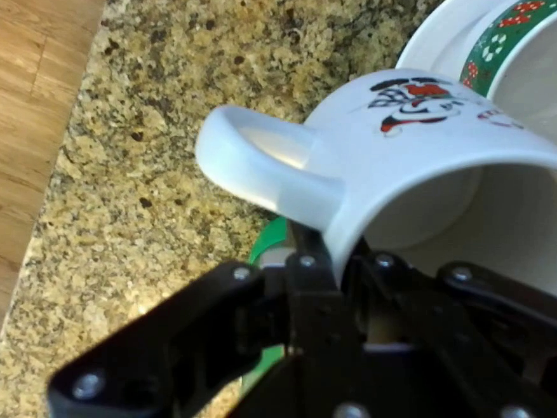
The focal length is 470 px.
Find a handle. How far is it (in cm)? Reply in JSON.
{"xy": [253, 147], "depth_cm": 14.8}
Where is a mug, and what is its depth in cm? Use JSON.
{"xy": [408, 169], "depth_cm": 13.0}
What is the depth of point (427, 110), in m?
0.153
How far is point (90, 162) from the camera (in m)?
0.392
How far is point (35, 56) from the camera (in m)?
1.193
